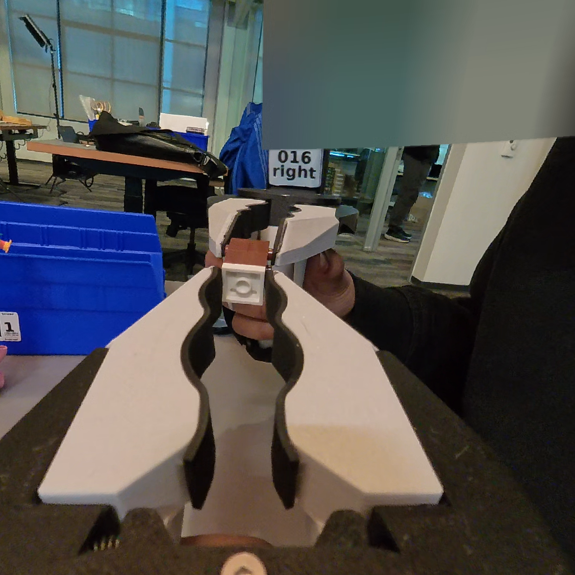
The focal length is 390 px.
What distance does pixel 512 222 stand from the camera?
0.975ft

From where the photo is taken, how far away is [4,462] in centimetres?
6.2

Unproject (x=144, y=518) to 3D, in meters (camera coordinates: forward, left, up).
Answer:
(0.056, 0.022, -0.035)

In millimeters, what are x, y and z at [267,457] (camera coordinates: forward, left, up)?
(287, 16, -128)

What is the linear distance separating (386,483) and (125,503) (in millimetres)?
43

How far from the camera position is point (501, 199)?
3053mm

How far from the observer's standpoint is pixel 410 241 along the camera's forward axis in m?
4.793

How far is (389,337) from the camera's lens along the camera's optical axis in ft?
1.125

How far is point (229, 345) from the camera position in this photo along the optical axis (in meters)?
0.435

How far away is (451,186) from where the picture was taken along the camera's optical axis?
9.763ft

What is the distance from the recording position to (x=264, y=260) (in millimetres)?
147

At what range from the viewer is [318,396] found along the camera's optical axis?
82 millimetres

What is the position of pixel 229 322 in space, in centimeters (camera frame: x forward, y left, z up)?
(31.6, 4.9, -3.0)
